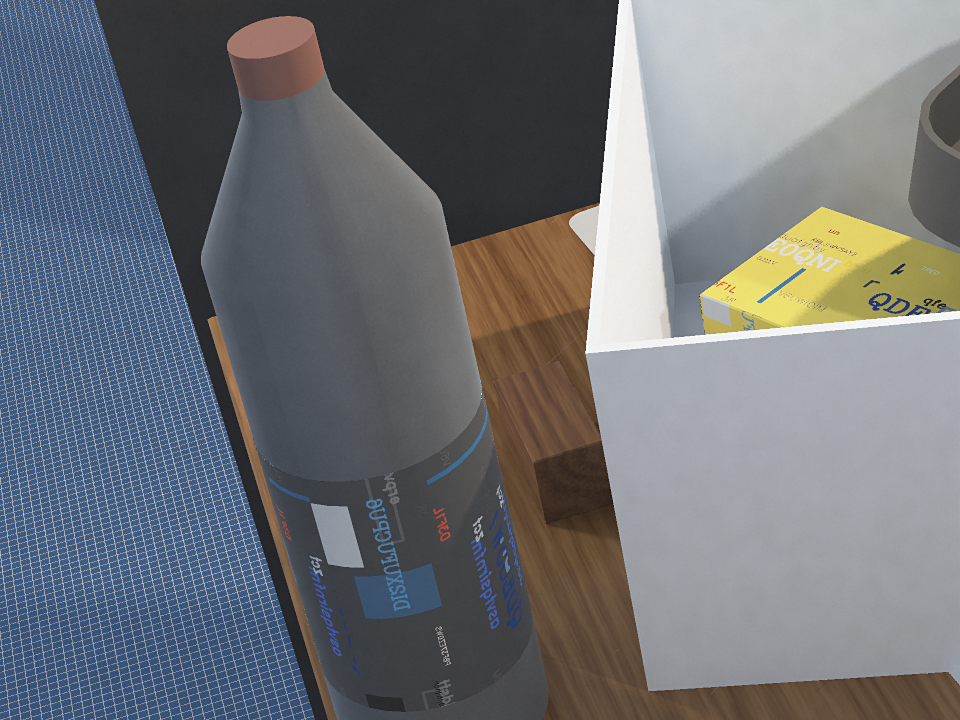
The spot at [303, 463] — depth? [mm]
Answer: 789
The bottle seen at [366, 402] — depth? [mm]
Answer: 768
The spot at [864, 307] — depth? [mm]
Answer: 971
